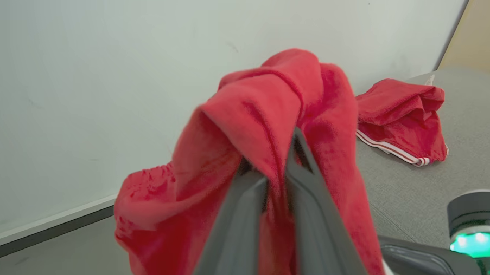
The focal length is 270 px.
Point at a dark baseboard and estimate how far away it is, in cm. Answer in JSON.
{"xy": [13, 246], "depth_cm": 58.3}
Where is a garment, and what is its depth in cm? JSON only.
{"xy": [399, 127], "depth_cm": 51.1}
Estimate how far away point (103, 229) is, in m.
0.680
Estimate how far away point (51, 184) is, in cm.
58.1
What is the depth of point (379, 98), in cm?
54.2
